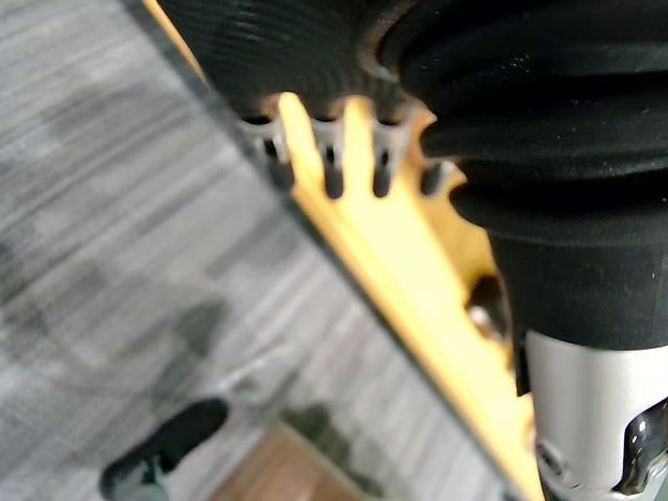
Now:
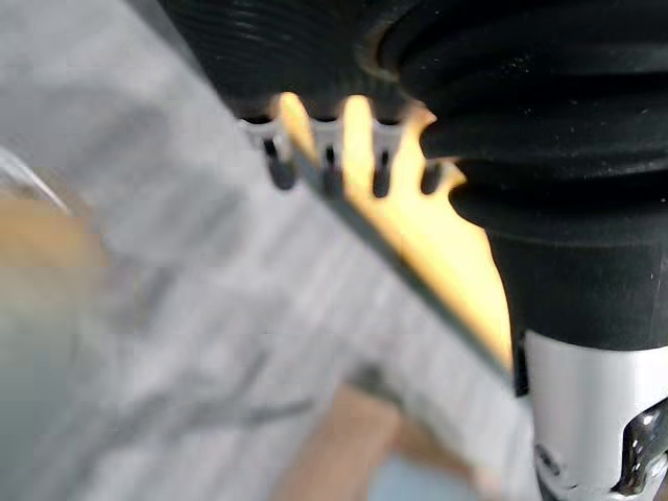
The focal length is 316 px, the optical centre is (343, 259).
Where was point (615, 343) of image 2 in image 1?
on the gripper
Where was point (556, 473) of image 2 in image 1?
on the gripper
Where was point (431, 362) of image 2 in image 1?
[393, 405]
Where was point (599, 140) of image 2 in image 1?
on the gripper
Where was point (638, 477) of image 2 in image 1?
on the gripper
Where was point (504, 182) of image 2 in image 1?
on the gripper
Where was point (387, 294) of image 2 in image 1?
[352, 323]
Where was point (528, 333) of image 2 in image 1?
on the gripper
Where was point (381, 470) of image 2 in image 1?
out of view
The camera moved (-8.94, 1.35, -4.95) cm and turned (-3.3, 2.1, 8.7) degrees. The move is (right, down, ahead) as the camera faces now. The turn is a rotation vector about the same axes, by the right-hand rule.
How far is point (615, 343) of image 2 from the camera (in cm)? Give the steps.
In image 1: it moves with the camera, so can't triangulate
Depth ≈ 6.6 cm
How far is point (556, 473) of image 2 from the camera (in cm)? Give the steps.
In image 1: it moves with the camera, so can't triangulate
Depth ≈ 9.6 cm
